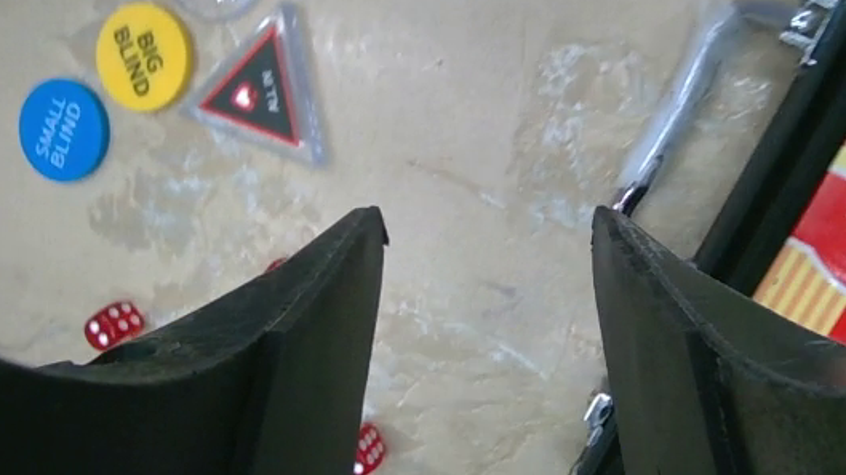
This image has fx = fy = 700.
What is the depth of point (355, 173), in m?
0.299
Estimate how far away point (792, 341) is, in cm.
7.8
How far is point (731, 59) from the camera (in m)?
0.253
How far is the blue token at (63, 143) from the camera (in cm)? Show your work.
True size ~ 4.9 cm
Edge pixels: (63, 79), (63, 181)
Apparent size = 181 - 79 = 102 px
Distance from the camera = focal length * true size / apparent size = 700 * 4.9 / 102 = 33.6 cm
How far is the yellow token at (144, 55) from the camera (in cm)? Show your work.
True size ~ 4.9 cm
Edge pixels: (144, 3), (144, 111)
Apparent size = 111 - 3 = 108 px
Distance from the camera = focal length * true size / apparent size = 700 * 4.9 / 108 = 31.8 cm
